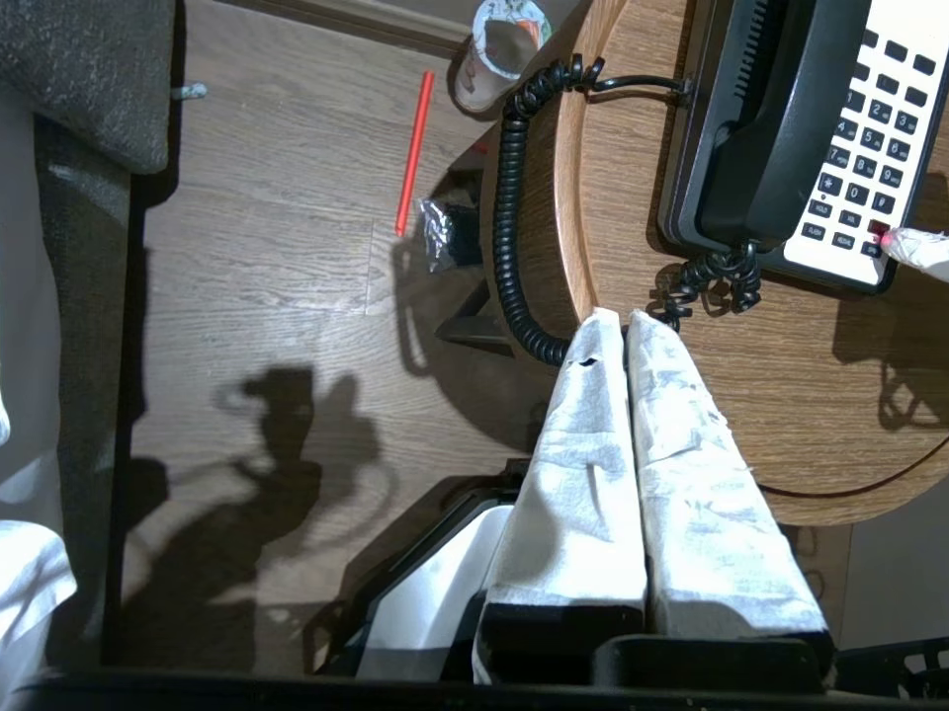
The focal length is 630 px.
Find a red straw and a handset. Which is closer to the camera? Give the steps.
Red straw: pixel (426, 85), depth: about 88.9 cm
Handset: pixel (764, 166), depth: about 29.6 cm
Compare the depths: 29.6 < 88.9
Closer to the camera: handset
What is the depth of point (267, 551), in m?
0.832
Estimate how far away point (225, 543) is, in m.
0.813
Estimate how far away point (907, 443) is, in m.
0.432
